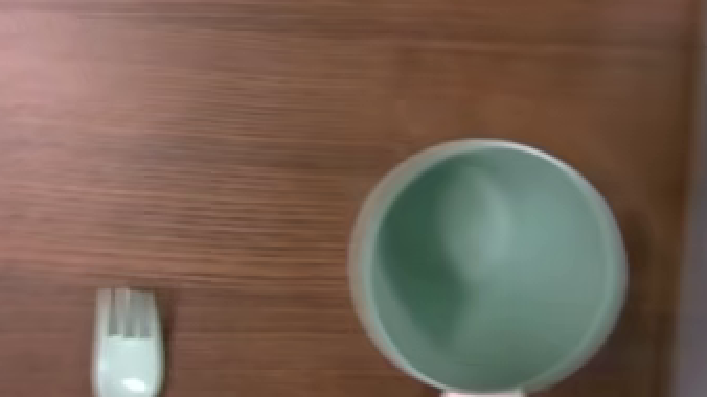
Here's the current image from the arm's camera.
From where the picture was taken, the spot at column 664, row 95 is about 0.271 metres away.
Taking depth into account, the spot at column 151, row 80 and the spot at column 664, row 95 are 0.205 metres apart.
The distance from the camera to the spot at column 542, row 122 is 0.271 metres.
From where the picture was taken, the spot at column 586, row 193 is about 0.190 metres away.
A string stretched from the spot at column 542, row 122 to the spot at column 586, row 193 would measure 0.087 metres.
